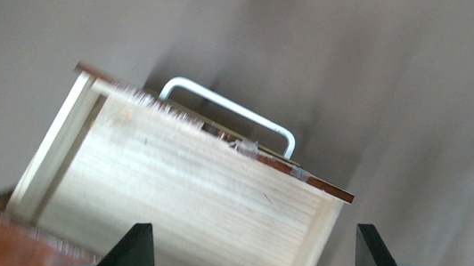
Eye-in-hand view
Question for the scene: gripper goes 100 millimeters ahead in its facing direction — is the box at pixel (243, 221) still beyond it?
yes
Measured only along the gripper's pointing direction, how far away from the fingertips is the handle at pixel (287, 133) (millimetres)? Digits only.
382
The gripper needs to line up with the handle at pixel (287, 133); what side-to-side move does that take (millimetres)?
right by 26
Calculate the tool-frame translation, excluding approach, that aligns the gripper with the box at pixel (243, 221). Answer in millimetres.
left by 32 / down by 110
